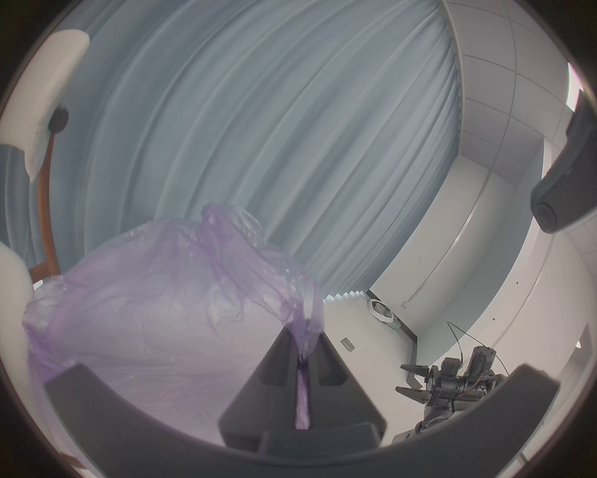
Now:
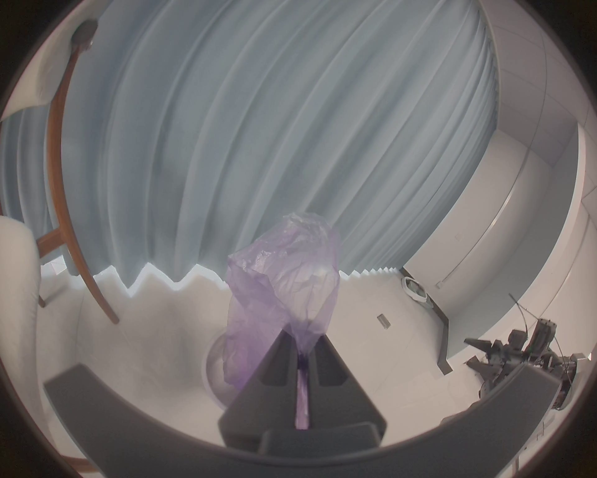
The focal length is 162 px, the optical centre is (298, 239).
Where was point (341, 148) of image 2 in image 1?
[292, 194]
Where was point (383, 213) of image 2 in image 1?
[341, 245]
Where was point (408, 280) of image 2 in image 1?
[374, 302]
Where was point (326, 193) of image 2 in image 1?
[283, 230]
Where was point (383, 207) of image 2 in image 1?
[340, 239]
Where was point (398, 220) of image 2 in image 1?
[357, 249]
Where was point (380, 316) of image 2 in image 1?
[343, 340]
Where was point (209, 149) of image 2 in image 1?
[173, 197]
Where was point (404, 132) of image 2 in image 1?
[357, 172]
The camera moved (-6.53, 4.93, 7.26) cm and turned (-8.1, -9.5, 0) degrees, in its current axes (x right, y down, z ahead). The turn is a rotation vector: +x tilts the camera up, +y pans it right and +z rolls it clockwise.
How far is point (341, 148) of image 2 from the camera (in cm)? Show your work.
Same point in image 1: (292, 194)
Lens distortion: too large to triangulate
Depth ≈ 46.2 cm
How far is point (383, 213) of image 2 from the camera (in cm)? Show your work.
Same point in image 1: (341, 245)
Lens distortion: too large to triangulate
Depth ≈ 92.1 cm
